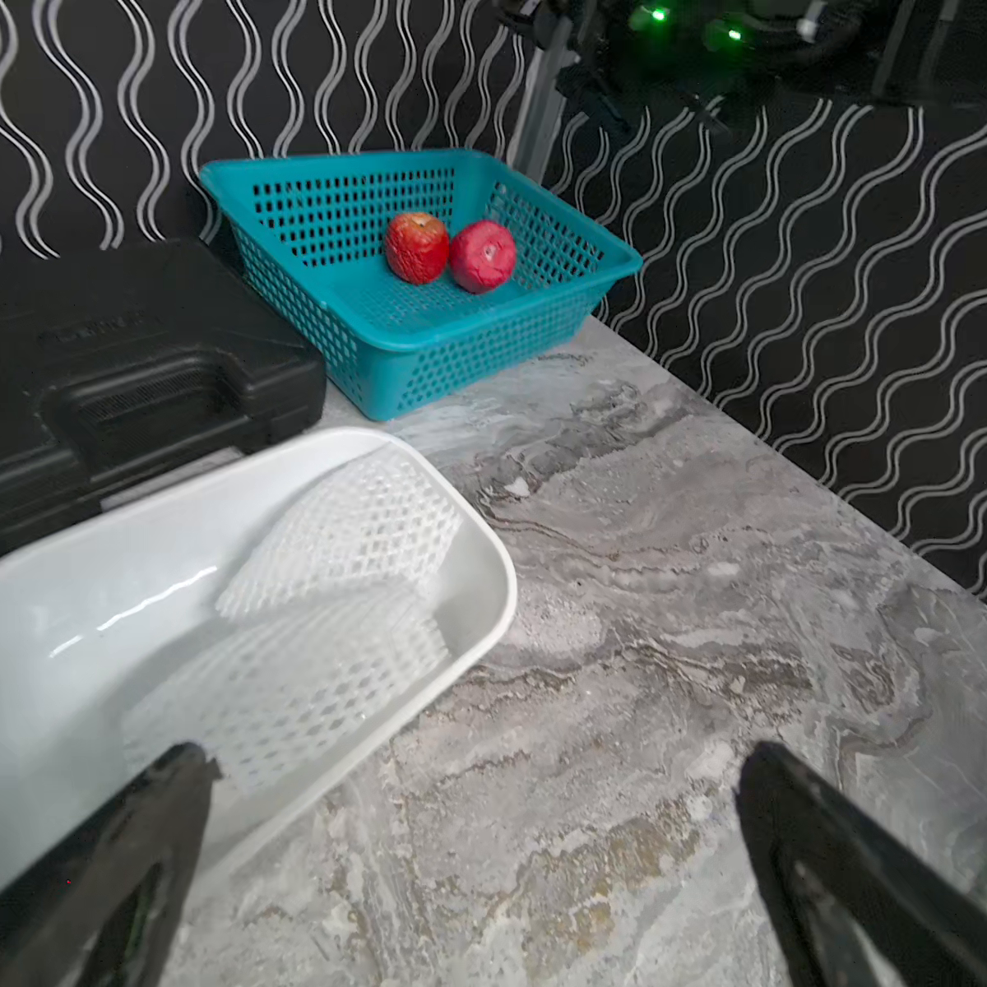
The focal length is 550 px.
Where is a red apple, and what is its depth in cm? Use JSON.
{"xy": [418, 234], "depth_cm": 56.9}
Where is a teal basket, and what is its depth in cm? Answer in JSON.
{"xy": [406, 340], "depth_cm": 36.9}
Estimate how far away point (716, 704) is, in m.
0.365
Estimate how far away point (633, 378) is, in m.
0.611
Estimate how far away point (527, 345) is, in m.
0.542
